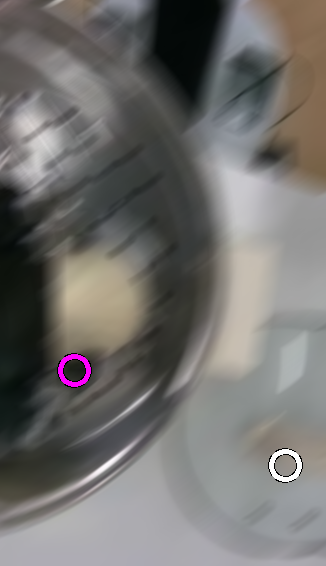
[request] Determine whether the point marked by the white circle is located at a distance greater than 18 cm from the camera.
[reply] Yes
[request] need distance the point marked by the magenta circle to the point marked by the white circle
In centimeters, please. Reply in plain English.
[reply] Around 25.9 cm.
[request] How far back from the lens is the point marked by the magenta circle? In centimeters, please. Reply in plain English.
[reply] Looks like 19.7 cm.
